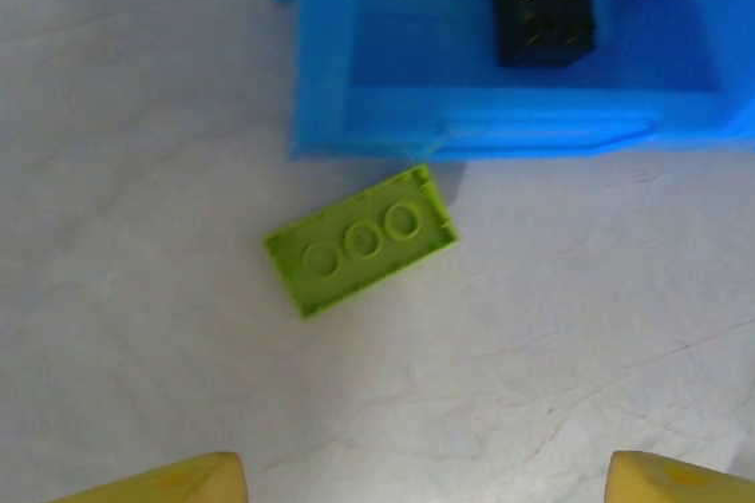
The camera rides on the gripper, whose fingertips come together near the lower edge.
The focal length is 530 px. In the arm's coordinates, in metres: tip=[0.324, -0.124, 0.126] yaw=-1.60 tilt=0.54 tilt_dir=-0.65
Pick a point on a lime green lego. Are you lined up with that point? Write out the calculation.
Lime green lego: pixel (352, 244)
Going straight down, the gripper lands at: (328, 373)
Error right in the picture: about 0.008 m
Error up in the picture: about 0.047 m
Picture right, in the arm's axes = (cos(yaw), sin(yaw)) = (cos(-1.60), sin(-1.60)) = (-0.029, -1.000)
Picture up, in the arm's axes = (-sin(yaw), cos(yaw)) = (1.000, -0.029)
Move = error right * picture right + error up * picture up = 0.008 * (-0.029, -1.000) + 0.047 * (1.000, -0.029) = (0.047, -0.009) m
Goal = tip + move = (0.324, -0.124) + (0.047, -0.009) = (0.371, -0.133) m
Distance to move = sqrt(0.047^2 + (-0.009)^2) = 0.048 m
Lined up (within 0.02 m)? 0.048 >= 0.02, so no
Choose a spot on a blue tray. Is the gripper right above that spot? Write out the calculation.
Blue tray: pixel (720, 52)
Going straight down, the gripper lands at: (328, 373)
Error right in the picture: about 0.118 m
Error up in the picture: about 0.107 m
Picture right, in the arm's axes = (cos(yaw), sin(yaw)) = (cos(-1.60), sin(-1.60)) = (-0.029, -1.000)
Picture up, in the arm's axes = (-sin(yaw), cos(yaw)) = (1.000, -0.029)
Move = error right * picture right + error up * picture up = 0.118 * (-0.029, -1.000) + 0.107 * (1.000, -0.029) = (0.104, -0.121) m
Goal = tip + move = (0.324, -0.124) + (0.104, -0.121) = (0.428, -0.245) m
Distance to move = sqrt(0.104^2 + (-0.121)^2) = 0.160 m
Lined up (within 0.02 m)? 0.160 >= 0.02, so no
